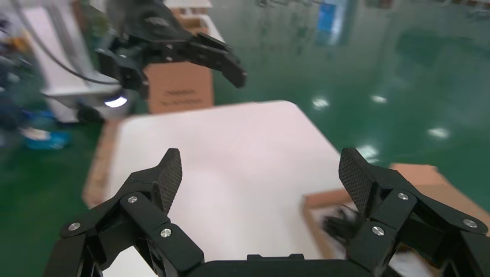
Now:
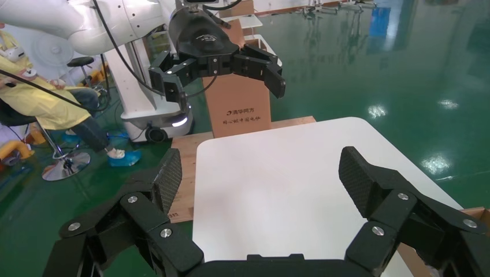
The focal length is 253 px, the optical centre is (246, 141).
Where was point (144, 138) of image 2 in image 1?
[73, 118]
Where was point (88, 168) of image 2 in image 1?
[3, 150]
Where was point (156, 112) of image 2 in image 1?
[89, 90]
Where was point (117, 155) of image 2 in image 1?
[39, 136]
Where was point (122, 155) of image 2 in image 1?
[47, 137]
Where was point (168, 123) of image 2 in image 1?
[101, 103]
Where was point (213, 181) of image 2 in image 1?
[135, 161]
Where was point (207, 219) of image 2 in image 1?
hidden
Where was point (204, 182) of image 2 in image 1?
[125, 162]
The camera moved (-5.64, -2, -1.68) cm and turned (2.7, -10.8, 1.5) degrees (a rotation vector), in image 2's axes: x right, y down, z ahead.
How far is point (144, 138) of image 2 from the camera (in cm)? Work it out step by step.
In image 1: (73, 118)
Lens distortion: small
With the camera's turn undone = (73, 118) rotated by (-2.7, 10.8, -1.5) degrees = (136, 135)
Parallax in x = 136 - 144 = -8 px, too small to triangulate
Estimated depth: about 184.2 cm
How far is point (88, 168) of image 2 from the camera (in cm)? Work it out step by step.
In image 1: (3, 150)
Lens distortion: small
With the camera's turn undone = (3, 150) rotated by (-2.7, 10.8, -1.5) degrees = (81, 165)
Parallax in x = 81 - 88 = -7 px, too small to triangulate
Estimated depth: about 179.6 cm
